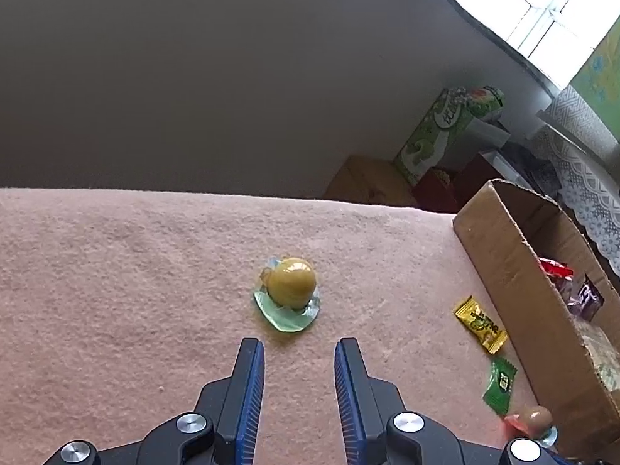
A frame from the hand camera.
- Measuring horizontal pixel position from the image's left edge, is the yellow packet at (468, 313) farther from that edge than the yellow sweet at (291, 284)?
A. yes
B. no
- A
- If a caption for this image read 'the yellow sweet is on the left, the yellow packet at (468, 313) is on the right', would the caption contain an error?
A. no
B. yes
- A
